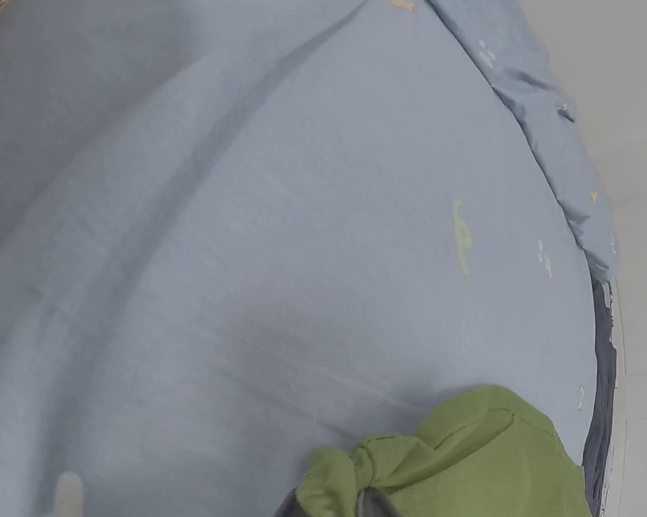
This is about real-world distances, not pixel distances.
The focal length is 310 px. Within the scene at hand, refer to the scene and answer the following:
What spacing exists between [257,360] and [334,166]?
84 mm

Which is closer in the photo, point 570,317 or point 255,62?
point 255,62

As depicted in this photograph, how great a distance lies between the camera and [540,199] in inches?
14.83

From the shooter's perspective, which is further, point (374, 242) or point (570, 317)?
point (570, 317)

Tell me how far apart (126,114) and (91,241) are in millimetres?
41

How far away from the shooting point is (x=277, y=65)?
0.127 meters

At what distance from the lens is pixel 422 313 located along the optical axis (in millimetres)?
141

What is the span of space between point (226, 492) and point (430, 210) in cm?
16.0

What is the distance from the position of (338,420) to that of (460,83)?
12.75 inches

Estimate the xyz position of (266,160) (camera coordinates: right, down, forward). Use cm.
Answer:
(-2.0, -3.4, 11.0)

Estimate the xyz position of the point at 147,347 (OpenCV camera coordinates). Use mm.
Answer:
(-44, 20, 69)

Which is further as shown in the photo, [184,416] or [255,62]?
[255,62]

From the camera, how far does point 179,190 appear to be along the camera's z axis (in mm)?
87

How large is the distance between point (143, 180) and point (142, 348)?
0.148 ft

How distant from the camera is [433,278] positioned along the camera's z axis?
15.4cm

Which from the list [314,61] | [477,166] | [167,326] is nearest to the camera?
[167,326]

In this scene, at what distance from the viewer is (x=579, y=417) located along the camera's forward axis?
1.058 feet

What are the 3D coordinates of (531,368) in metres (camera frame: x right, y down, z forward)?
(0.175, 0.085, 0.220)

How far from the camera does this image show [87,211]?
2.71 inches

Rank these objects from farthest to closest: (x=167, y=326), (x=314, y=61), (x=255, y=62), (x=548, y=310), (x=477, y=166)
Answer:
(x=548, y=310) → (x=477, y=166) → (x=314, y=61) → (x=255, y=62) → (x=167, y=326)

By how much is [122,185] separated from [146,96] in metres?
0.033

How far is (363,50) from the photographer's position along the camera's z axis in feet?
0.586

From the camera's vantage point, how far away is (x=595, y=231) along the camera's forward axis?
0.529 metres
